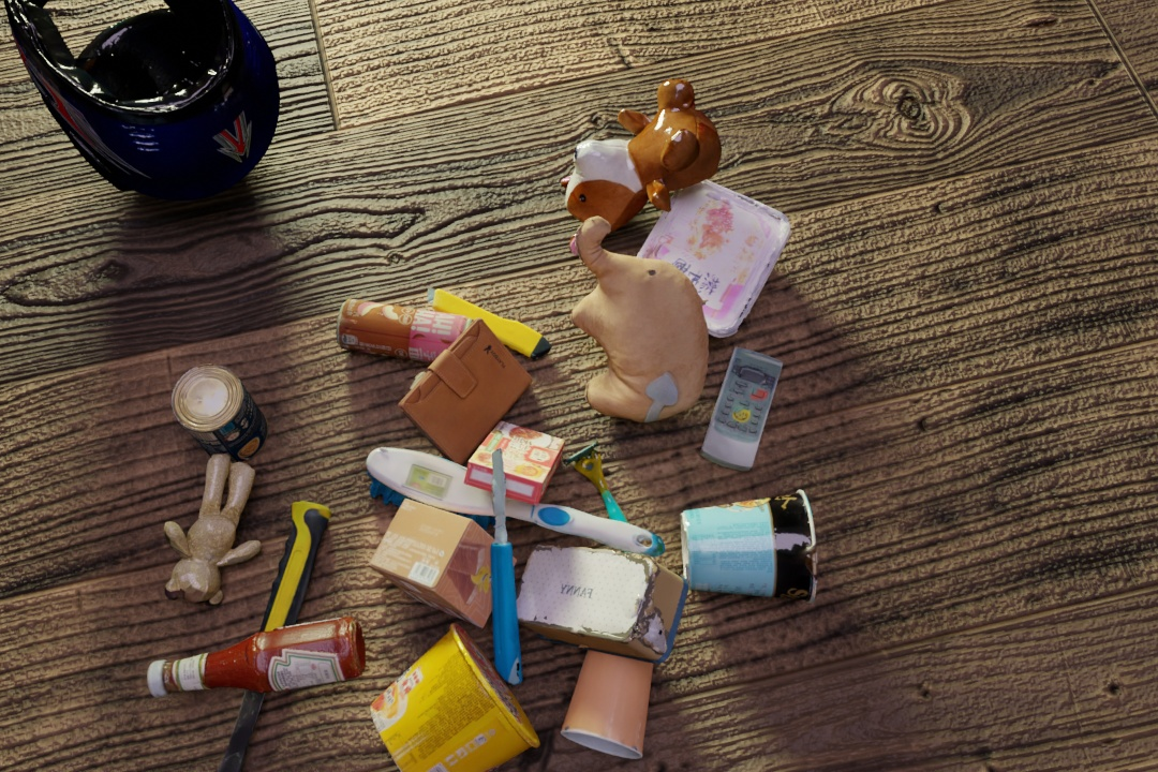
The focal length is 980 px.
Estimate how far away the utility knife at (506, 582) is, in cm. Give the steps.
Edges: (493, 452), (509, 683)
Real size parallel to the image plane ≈ 22.0 cm
Size in pixels = √((509 − 493)² + (683 − 452)²) = 232 px
Depth = focal length × real size ÷ size in pixels = 980 × 22.0 ÷ 232 = 92.9 cm
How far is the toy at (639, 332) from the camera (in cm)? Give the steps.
Edges: (600, 216), (639, 422)
Real size parallel to the image plane ≈ 22.0 cm
Size in pixels = √((639 − 600)² + (422 − 216)²) = 210 px
Depth = focal length × real size ÷ size in pixels = 980 × 22.0 ÷ 210 = 102.7 cm
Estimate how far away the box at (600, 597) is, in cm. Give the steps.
Edges: (520, 580), (680, 616)
Real size parallel to the image plane ≈ 15.5 cm
Size in pixels = √((680 − 520)² + (616 − 580)²) = 164 px
Depth = focal length × real size ÷ size in pixels = 980 × 15.5 ÷ 164 = 92.6 cm
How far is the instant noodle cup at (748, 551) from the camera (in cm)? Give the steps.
Edges: (682, 544), (815, 544)
Real size parallel to the image plane ≈ 13.2 cm
Size in pixels = 815 − 682 = 133 px
Depth = focal length × real size ÷ size in pixels = 980 × 13.2 ÷ 133 = 97.3 cm
